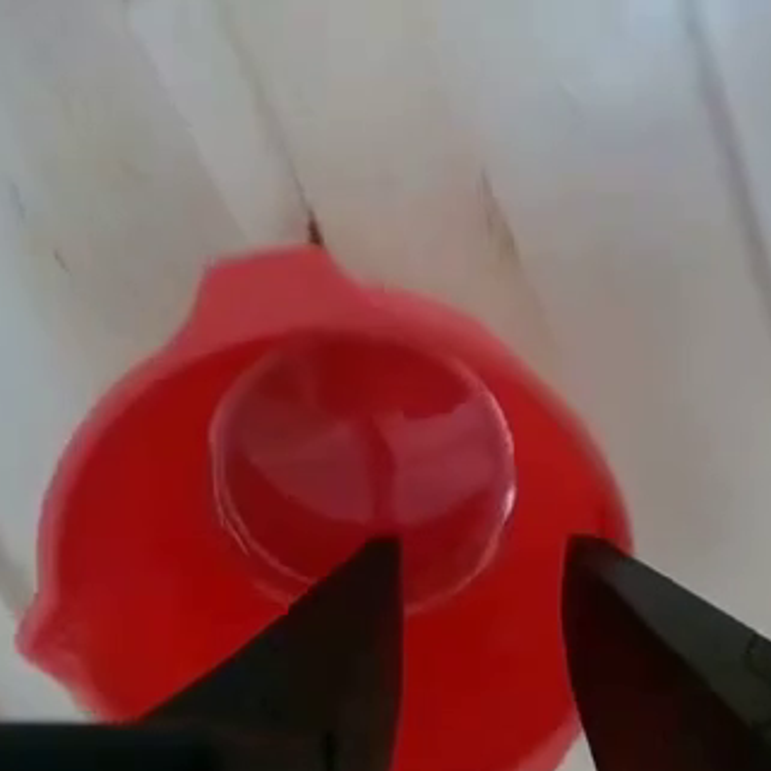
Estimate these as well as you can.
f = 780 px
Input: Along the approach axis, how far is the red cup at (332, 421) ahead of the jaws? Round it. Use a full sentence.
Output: Only counting the approach direction, the red cup at (332, 421) is forward of the fingertip plane by 4 cm.
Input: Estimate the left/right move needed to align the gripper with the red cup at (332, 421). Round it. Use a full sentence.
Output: Seen from the wrist camera, the red cup at (332, 421) is offset from the fingertips by 3 cm left.
